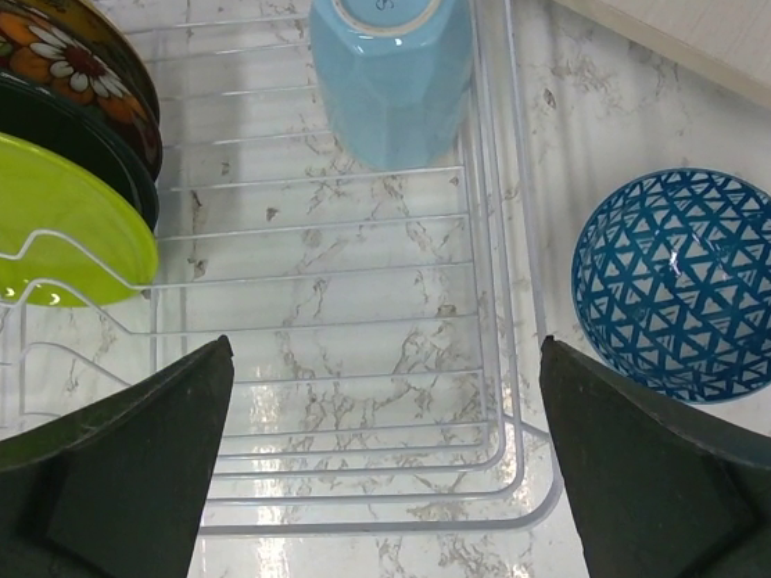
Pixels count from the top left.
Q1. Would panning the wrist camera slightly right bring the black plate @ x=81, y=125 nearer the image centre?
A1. no

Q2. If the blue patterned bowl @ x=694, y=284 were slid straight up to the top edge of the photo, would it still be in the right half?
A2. yes

